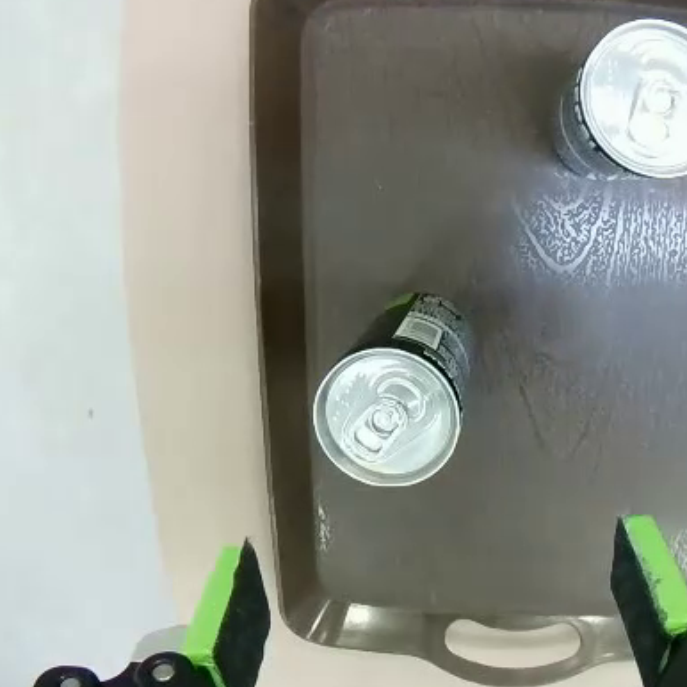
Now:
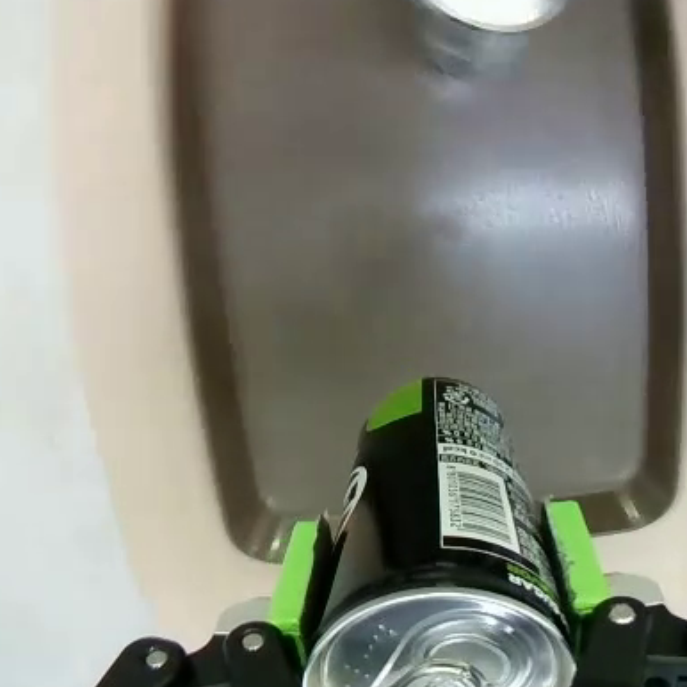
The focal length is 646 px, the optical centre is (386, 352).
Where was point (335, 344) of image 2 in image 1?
hidden
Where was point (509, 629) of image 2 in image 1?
moved
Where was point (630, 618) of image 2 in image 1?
on the gripper
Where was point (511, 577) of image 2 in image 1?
on the gripper
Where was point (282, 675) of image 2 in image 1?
on the gripper
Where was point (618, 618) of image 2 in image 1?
on the gripper
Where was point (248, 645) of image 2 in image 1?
on the gripper
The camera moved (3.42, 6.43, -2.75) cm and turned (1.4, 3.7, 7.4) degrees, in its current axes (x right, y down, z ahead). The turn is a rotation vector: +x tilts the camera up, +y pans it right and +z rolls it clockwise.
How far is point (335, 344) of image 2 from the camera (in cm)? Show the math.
In image 1: hidden, so can't triangulate
Depth: about 37.9 cm
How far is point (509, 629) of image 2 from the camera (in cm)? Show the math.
In image 1: it moved, so can't triangulate
Depth: about 10.4 cm
